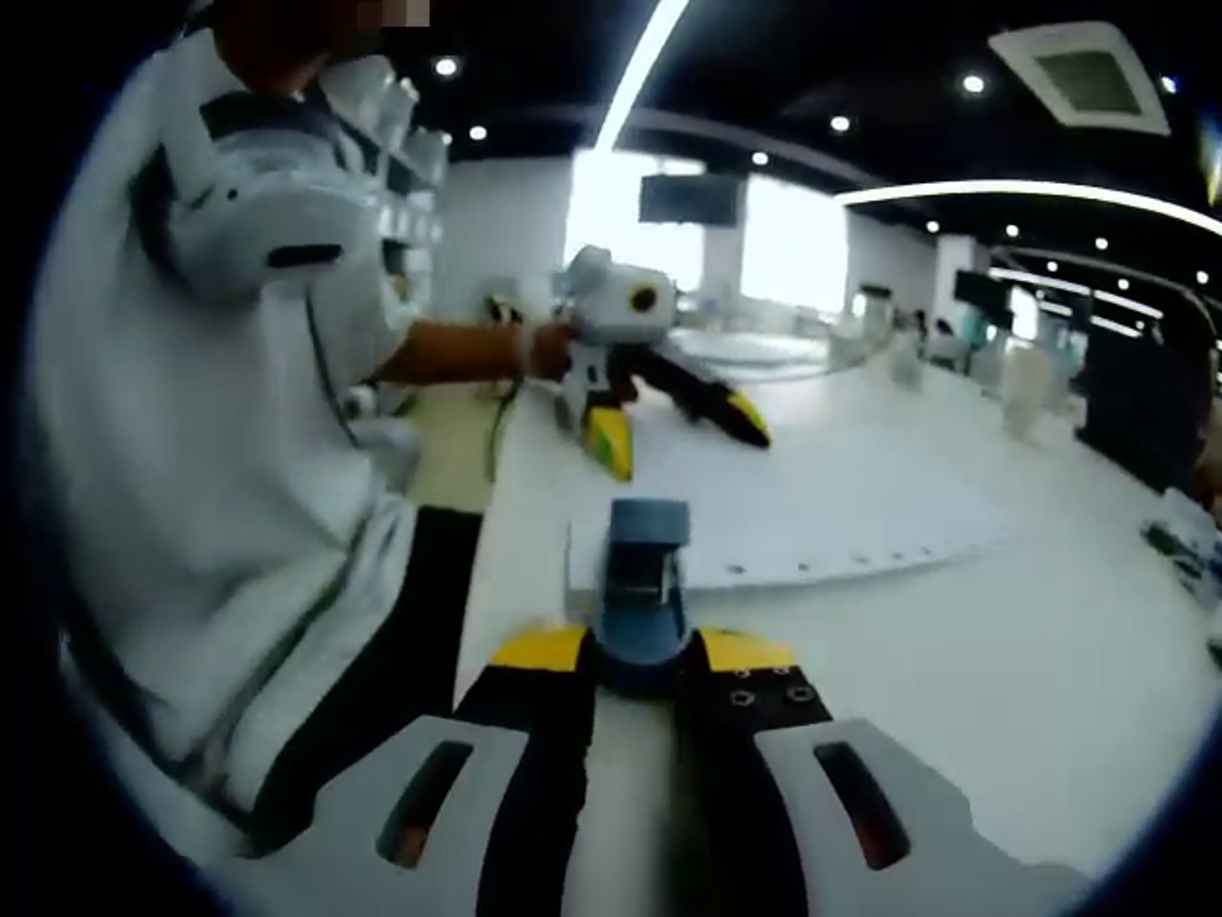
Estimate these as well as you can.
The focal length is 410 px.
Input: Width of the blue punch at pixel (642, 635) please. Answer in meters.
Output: Close to 0.025 m.
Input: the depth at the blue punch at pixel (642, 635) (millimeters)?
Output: Maybe 103 mm.
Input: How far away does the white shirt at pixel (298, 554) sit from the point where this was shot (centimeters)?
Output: It's about 20.8 cm away.
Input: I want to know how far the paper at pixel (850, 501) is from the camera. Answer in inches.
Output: Roughly 8.6 in.
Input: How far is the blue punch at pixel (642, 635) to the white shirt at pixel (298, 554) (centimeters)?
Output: Approximately 26.7 cm.
